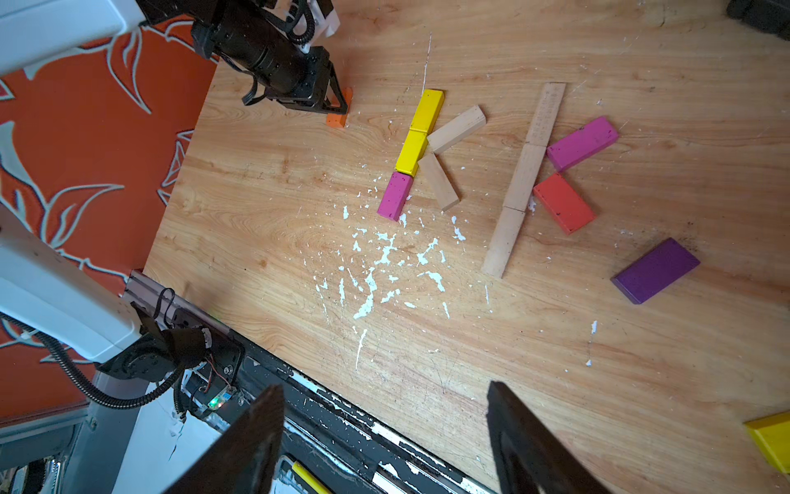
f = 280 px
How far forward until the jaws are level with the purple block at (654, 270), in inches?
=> 6.3 inches
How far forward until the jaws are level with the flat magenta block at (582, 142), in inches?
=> 10.1 inches
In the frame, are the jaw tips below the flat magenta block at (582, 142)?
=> Yes
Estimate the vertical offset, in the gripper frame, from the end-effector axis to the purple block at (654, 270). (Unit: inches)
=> Down by 2.0 inches
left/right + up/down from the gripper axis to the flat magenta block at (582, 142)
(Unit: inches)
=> Right by 8.4 inches / up by 1.7 inches
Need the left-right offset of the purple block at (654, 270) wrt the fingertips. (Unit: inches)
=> Right by 9.8 inches
